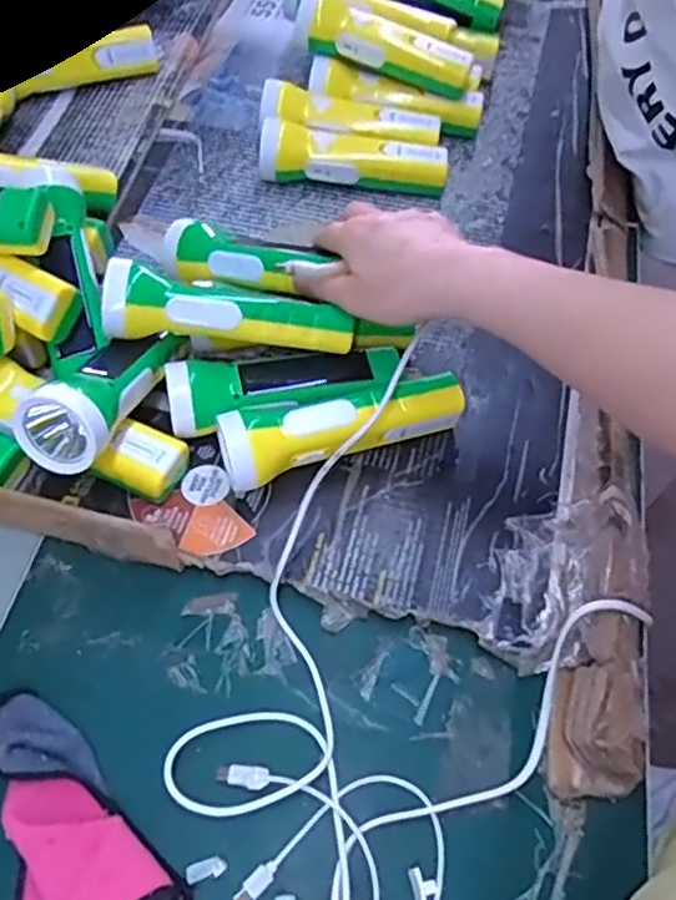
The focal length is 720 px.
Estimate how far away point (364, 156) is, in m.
0.628
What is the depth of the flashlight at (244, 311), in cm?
48.4
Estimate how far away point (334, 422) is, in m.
0.467
